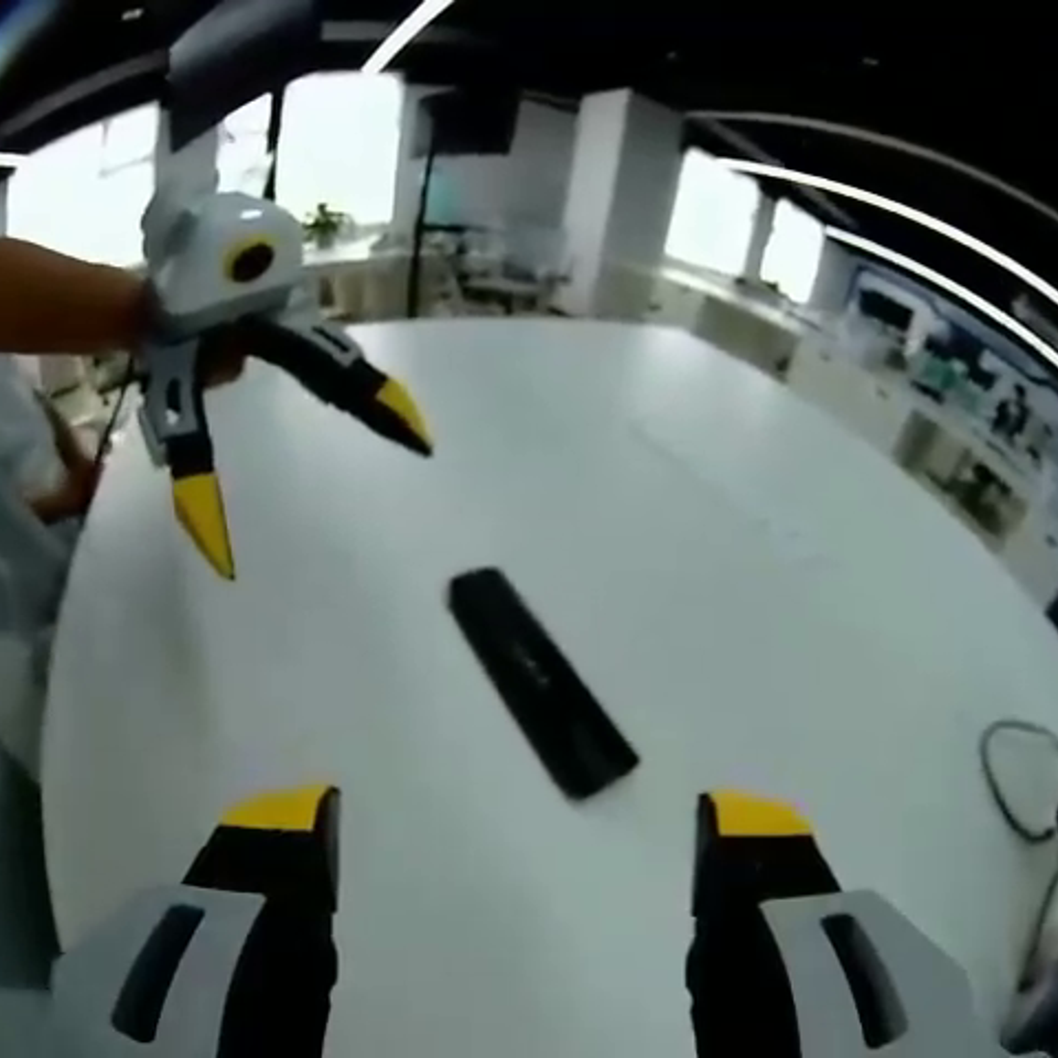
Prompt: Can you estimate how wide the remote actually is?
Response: 0.040 meters.

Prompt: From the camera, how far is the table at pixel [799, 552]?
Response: 0.380 meters.

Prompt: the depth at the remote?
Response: 0.236 meters.

